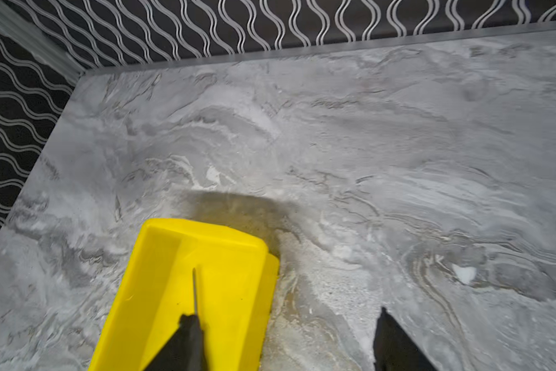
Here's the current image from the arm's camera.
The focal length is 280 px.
(1) How far left/right must the TCP travel to sit in line with the yellow bin @ (236,267)? Report lengths in centimetres. Round it. Count left as positive.
Solution: 8
(2) Determine if the end effector, advanced 50 cm along its pointing direction, would still be short of the yellow bin @ (236,267). Answer yes or no.
Solution: No.
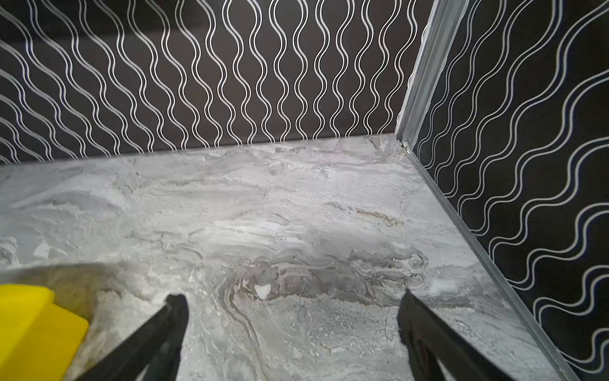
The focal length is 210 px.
(3) How far left/right must the TCP travel to sit in line with the yellow bin @ (49,328)? Report lengths in centimetres. Round it. Use signs: + is left.
Solution: 25
(4) Determine if the end effector, advanced 3 cm along its pointing direction, would still be short of the yellow bin @ (49,328). Answer yes or no.
Solution: Yes.
